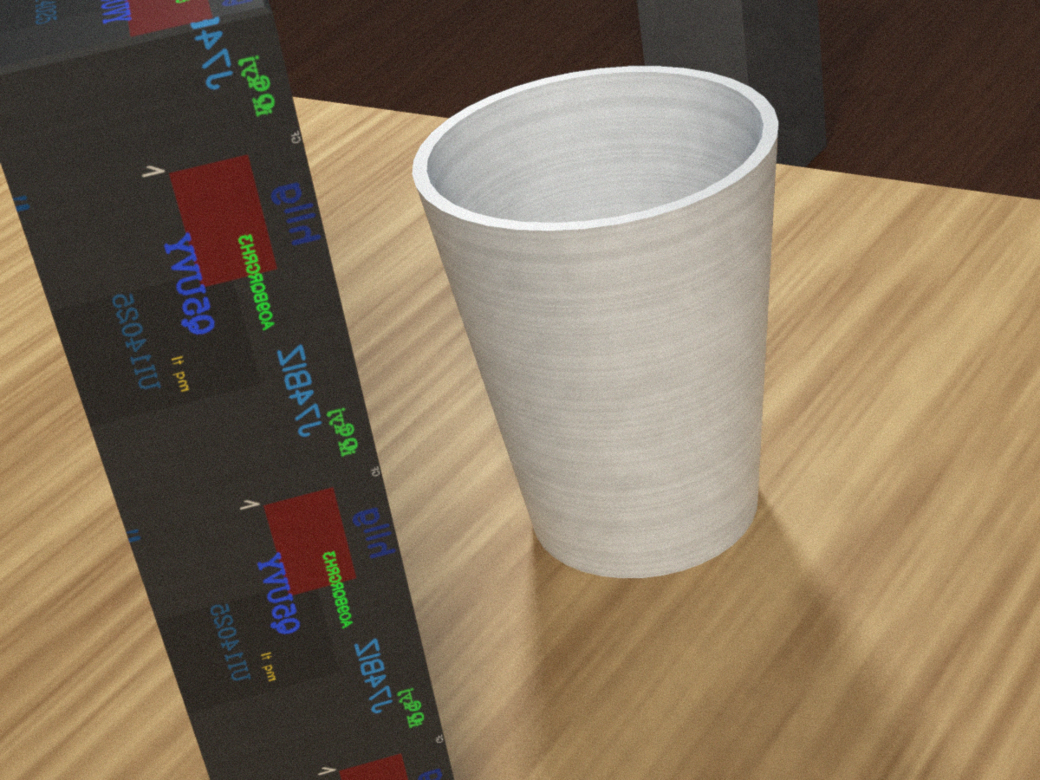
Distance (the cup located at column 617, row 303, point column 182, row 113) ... 5.2 inches.
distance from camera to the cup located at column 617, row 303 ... 13.6 inches.
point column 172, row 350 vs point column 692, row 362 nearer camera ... Point column 172, row 350.
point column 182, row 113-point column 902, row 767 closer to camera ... Point column 182, row 113.
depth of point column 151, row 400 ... 9.9 inches.
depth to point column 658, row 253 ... 13.4 inches.
